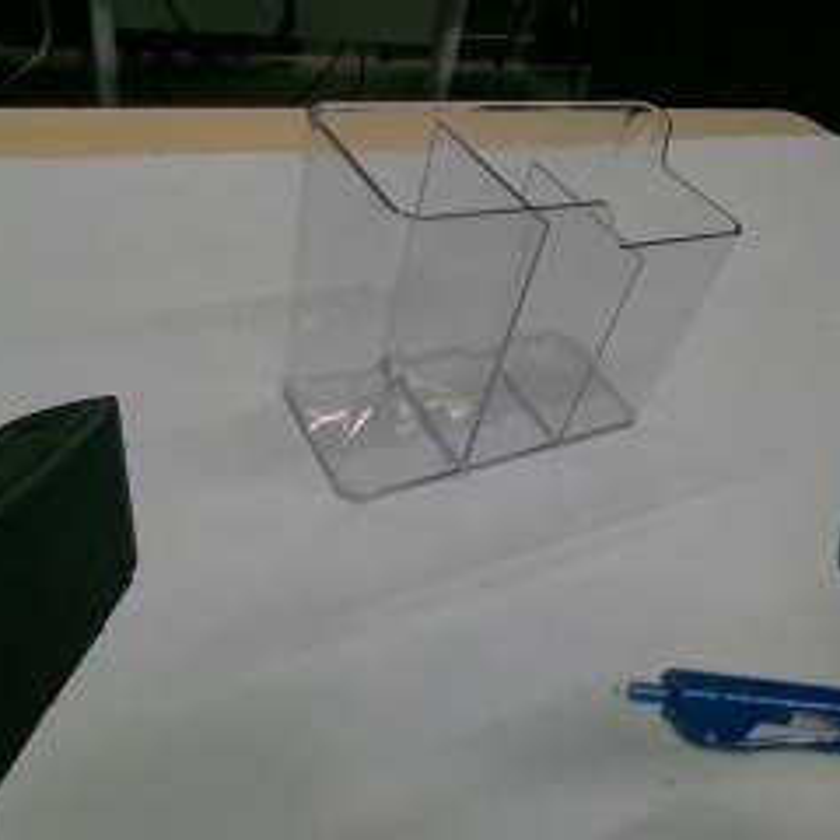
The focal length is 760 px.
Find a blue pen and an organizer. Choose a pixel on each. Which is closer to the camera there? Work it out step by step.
Blue pen: pixel (733, 712), depth ≈ 15.7 cm
Organizer: pixel (512, 246), depth ≈ 18.9 cm
Compare the depths: 15.7 < 18.9
Answer: blue pen
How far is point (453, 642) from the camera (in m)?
0.208
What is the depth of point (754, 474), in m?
0.286
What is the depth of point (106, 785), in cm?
16.4
